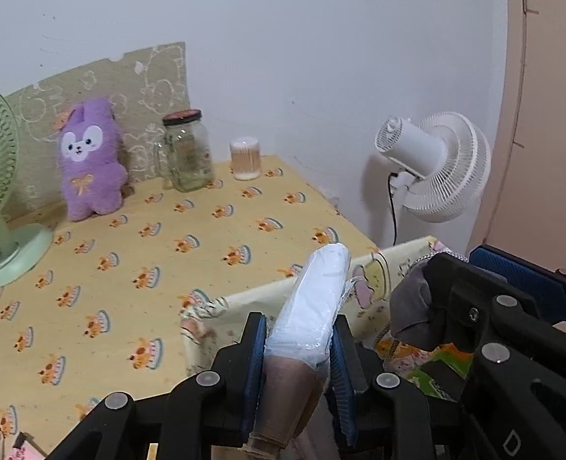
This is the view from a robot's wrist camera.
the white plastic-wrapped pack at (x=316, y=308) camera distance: 4.4 inches.
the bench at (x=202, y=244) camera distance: 15.4 inches.
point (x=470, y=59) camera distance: 28.4 inches.
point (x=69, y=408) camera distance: 7.4 inches.
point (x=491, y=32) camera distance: 26.8 inches.
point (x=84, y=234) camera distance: 17.0 inches.
